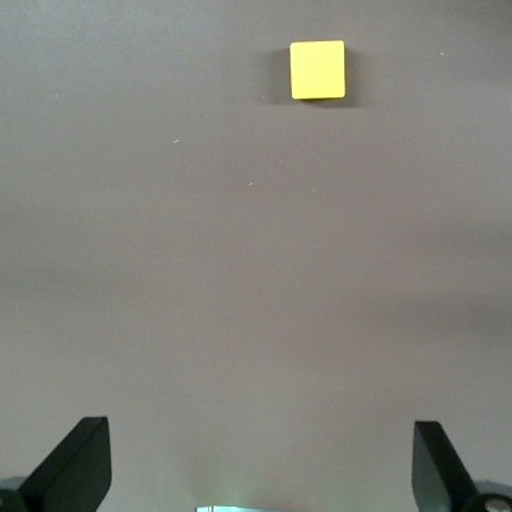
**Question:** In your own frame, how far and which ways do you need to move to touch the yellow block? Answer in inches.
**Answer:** 1.1 inches to the right / 7.6 inches up / 13.0 inches forward

